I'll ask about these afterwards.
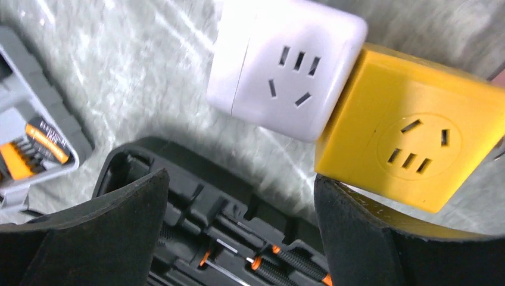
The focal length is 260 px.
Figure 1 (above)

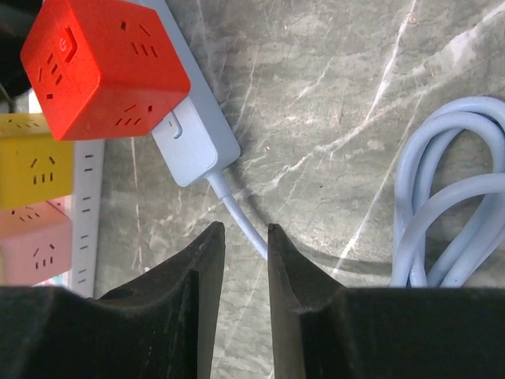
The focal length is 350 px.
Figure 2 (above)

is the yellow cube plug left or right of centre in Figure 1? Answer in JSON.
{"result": "right"}

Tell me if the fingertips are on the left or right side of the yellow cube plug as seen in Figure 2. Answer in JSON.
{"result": "right"}

